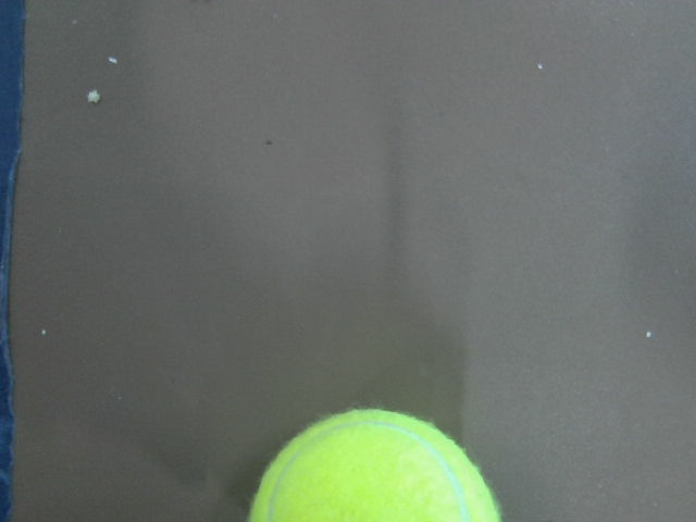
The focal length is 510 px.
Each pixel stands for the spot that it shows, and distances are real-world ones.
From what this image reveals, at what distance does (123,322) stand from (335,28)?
0.381 feet

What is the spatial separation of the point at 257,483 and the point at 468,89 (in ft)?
0.482

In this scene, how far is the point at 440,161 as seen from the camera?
163mm

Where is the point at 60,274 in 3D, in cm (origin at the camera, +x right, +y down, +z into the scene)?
(-9.3, 0.3, 16.3)

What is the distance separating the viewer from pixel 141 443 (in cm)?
16.8

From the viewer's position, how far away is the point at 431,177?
6.44 inches

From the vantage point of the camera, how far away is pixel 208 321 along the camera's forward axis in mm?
166

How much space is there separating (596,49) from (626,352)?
0.100 metres

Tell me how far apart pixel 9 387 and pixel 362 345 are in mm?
117

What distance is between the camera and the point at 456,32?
16.0 centimetres

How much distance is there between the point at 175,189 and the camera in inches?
6.38

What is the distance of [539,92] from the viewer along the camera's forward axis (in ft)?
0.533

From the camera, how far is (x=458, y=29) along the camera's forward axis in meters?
0.160

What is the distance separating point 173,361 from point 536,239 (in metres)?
0.126

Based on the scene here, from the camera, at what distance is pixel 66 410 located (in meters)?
0.167

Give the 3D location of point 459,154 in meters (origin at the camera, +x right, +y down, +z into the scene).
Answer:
(0.036, -0.035, 0.163)

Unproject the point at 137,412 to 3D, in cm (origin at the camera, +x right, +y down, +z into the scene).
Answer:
(-7.0, 4.9, 16.7)
